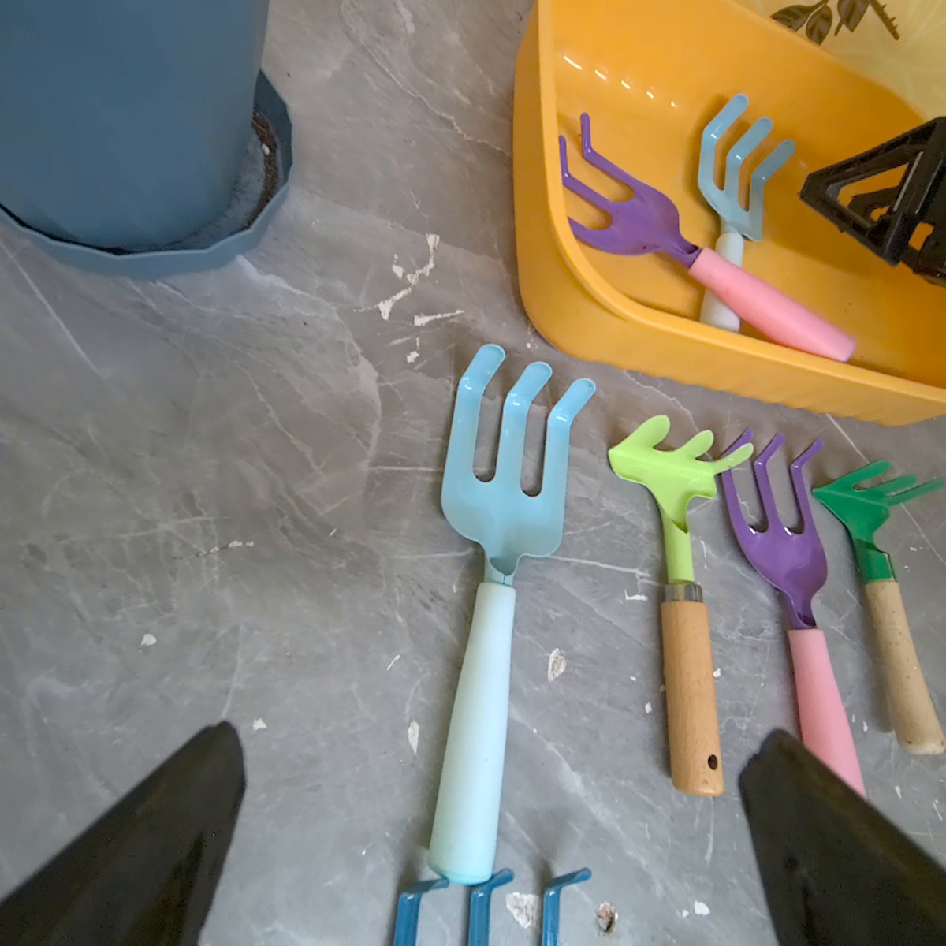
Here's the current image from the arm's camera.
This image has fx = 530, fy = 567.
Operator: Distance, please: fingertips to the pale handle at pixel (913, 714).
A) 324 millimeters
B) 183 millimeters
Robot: A
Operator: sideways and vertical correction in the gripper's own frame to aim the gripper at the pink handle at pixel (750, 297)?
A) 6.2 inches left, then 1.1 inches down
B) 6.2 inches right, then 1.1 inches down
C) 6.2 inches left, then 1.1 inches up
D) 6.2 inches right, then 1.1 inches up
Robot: D
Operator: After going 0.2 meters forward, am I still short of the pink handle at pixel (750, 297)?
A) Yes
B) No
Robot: A
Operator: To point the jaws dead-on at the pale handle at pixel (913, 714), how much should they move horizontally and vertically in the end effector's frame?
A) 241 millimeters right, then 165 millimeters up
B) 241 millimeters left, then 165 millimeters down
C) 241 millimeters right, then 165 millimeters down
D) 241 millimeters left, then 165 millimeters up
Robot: C
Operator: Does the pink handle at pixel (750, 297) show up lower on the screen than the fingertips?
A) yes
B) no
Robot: B
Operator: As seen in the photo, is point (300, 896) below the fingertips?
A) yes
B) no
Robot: A
